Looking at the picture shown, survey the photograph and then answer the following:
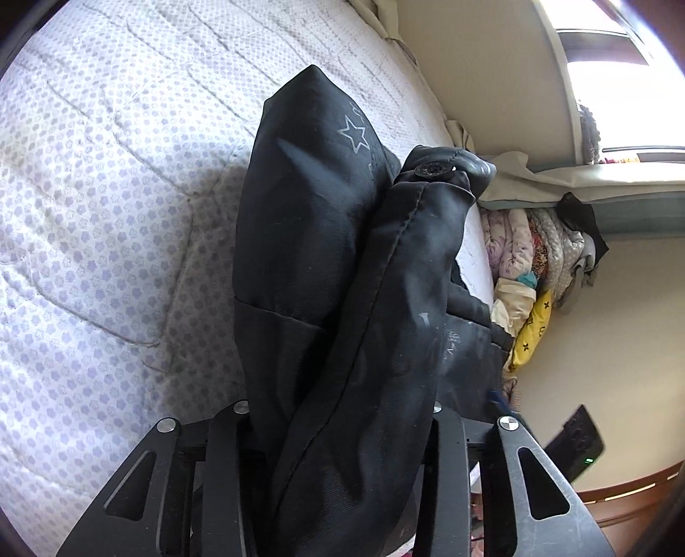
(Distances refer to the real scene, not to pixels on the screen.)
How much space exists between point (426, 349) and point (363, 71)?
410 millimetres

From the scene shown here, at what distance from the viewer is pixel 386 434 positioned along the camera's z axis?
0.06m

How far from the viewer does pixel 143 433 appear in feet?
0.25

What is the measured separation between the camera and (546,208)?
746mm

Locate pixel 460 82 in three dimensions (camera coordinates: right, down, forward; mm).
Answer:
(418, -688, 591)

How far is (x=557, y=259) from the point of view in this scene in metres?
0.69

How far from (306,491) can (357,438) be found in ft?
0.07

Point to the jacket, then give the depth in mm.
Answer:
(343,266), 77 mm

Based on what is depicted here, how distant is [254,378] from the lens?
2.84 inches

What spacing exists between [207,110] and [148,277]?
0.11 metres

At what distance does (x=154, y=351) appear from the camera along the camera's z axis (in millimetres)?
90

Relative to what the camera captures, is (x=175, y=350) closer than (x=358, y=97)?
Yes

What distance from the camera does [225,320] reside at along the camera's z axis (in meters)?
0.12

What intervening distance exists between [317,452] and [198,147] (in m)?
0.15

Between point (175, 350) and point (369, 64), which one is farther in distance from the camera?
point (369, 64)

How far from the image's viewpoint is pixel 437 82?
2.035 feet

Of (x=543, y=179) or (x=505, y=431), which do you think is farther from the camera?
(x=543, y=179)

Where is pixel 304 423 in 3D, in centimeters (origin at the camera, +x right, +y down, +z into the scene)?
(-0.8, 3.5, 6.2)

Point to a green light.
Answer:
[588,461]
